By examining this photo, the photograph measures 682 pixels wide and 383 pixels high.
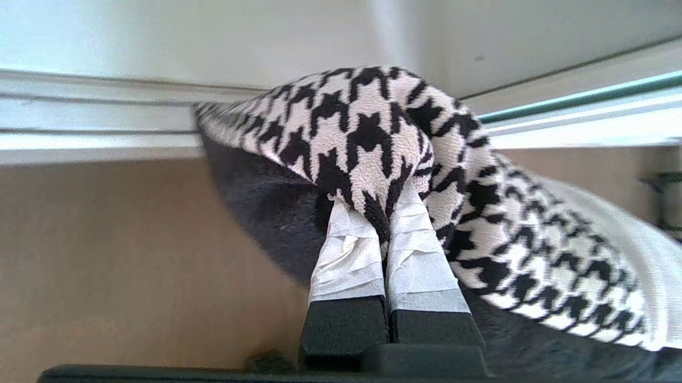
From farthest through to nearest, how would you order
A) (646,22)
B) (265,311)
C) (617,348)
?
(265,311)
(646,22)
(617,348)

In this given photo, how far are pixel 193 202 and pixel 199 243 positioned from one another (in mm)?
71

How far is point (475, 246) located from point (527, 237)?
0.106 feet

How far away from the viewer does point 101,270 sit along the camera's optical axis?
20.02 inches

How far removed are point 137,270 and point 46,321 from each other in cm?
12.2

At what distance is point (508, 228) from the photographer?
0.132 meters

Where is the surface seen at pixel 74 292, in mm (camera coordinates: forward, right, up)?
(490, -379, -136)

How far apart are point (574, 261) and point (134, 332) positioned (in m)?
0.588

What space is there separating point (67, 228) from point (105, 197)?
0.062 m

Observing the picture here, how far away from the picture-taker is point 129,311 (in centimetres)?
52.6

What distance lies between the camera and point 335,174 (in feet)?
0.366

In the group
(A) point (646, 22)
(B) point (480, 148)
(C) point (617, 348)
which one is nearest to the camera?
(B) point (480, 148)

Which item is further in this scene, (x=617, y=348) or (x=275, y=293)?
(x=275, y=293)

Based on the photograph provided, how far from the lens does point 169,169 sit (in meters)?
0.560

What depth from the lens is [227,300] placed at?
0.609 metres

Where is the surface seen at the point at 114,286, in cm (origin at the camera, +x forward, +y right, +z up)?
(51.7, -34.0, -13.4)

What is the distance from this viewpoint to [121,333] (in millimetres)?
520

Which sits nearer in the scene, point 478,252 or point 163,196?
point 478,252

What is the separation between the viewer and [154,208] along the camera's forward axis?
21.64 inches

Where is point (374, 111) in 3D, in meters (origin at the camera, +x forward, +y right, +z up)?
(0.114, 0.011, 0.028)

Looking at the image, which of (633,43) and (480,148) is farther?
(633,43)

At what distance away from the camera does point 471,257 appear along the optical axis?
0.447 ft
